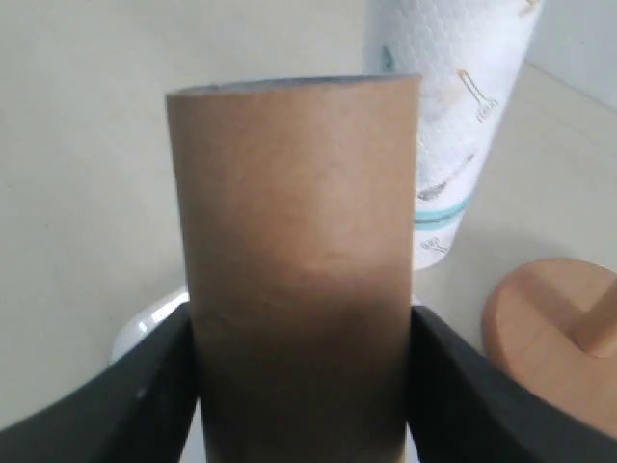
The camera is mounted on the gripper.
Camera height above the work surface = 320 mm.
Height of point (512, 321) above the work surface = 21 mm.
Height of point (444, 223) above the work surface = 63 mm.
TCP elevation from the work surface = 206 mm.
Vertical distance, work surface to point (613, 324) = 61 mm.
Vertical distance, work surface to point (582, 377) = 22 mm.
